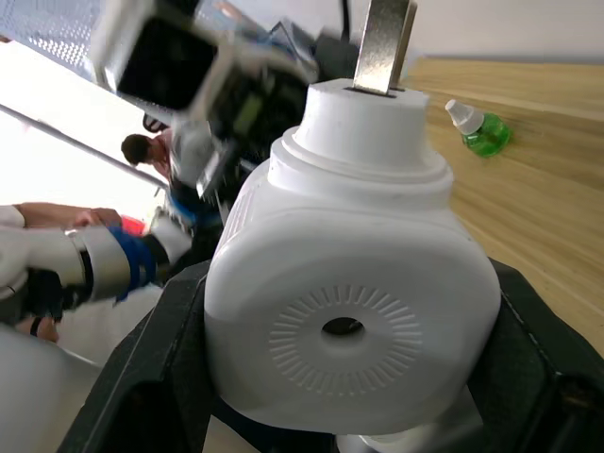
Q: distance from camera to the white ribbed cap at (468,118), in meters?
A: About 0.401m.
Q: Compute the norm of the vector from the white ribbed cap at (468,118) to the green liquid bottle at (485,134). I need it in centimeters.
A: Roughly 2.9cm.
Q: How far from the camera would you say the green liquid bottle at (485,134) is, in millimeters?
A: I'd estimate 410mm.
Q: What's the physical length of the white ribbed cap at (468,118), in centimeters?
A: That's around 4.3cm.
